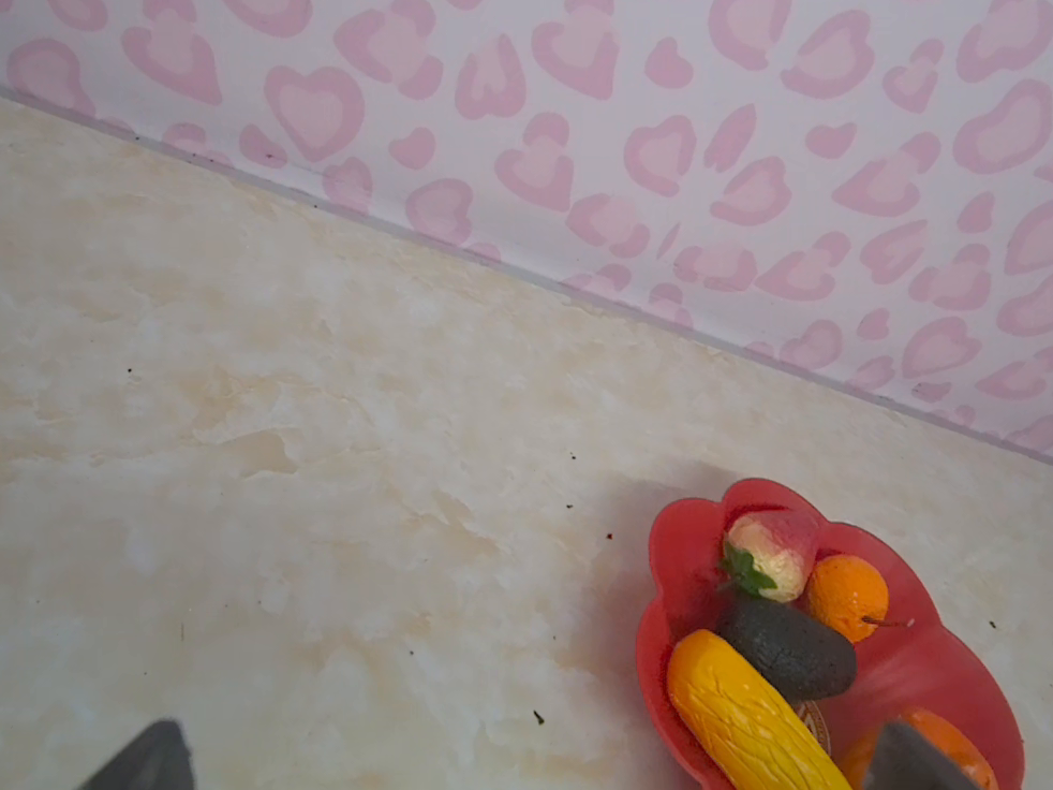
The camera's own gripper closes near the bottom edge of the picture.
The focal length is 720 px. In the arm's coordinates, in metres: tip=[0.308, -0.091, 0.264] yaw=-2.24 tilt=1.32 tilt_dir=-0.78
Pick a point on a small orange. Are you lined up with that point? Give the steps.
Small orange: at (845, 586)
Spot straight below the gripper: below the picture
Gap right in the picture: about 0.304 m
Gap up in the picture: about 0.201 m
Picture right, in the arm's axes = (cos(yaw), sin(yaw)) = (cos(-2.24), sin(-2.24)) = (-0.620, -0.784)
Picture up, in the arm's axes = (-sin(yaw), cos(yaw)) = (0.784, -0.620)
Move = gap right * picture right + gap up * picture up = 0.304 * (-0.620, -0.784) + 0.201 * (0.784, -0.620) = (-0.031, -0.363) m
Goal = tip + move = (0.308, -0.091) + (-0.031, -0.363) = (0.277, -0.454) m
Length of the move = sqrt((-0.031)^2 + (-0.363)^2) = 0.364 m
Lined up (within 0.02 m)? 0.364 >= 0.02, so no
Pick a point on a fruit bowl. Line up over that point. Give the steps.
Fruit bowl: at (917, 667)
Spot straight below the gripper: below the picture
Gap right in the picture: about 0.355 m
Gap up in the picture: about 0.167 m
Picture right, in the arm's axes = (cos(yaw), sin(yaw)) = (cos(-2.24), sin(-2.24)) = (-0.620, -0.784)
Picture up, in the arm's axes = (-sin(yaw), cos(yaw)) = (0.784, -0.620)
Move = gap right * picture right + gap up * picture up = 0.355 * (-0.620, -0.784) + 0.167 * (0.784, -0.620) = (-0.089, -0.382) m
Goal = tip + move = (0.308, -0.091) + (-0.089, -0.382) = (0.219, -0.473) m
Length of the move = sqrt((-0.089)^2 + (-0.382)^2) = 0.392 m
Lined up before the move (within 0.02 m)? 0.392 >= 0.02, so no
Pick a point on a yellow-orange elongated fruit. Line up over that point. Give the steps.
Yellow-orange elongated fruit: at (738, 716)
Spot straight below the gripper: below the picture
Gap right in the picture: about 0.206 m
Gap up in the picture: about 0.116 m
Picture right, in the arm's axes = (cos(yaw), sin(yaw)) = (cos(-2.24), sin(-2.24)) = (-0.620, -0.784)
Picture up, in the arm's axes = (-sin(yaw), cos(yaw)) = (0.784, -0.620)
Move = gap right * picture right + gap up * picture up = 0.206 * (-0.620, -0.784) + 0.116 * (0.784, -0.620) = (-0.037, -0.233) m
Goal = tip + move = (0.308, -0.091) + (-0.037, -0.233) = (0.271, -0.324) m
Length of the move = sqrt((-0.037)^2 + (-0.233)^2) = 0.236 m
Lined up before the move (within 0.02 m)? 0.236 >= 0.02, so no
